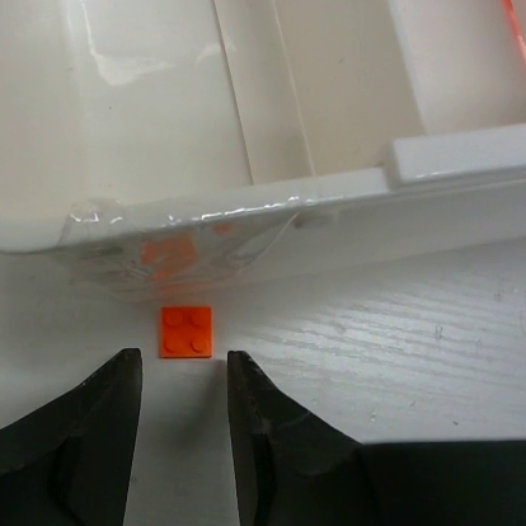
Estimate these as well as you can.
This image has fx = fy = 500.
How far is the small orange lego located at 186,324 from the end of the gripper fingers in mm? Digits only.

14

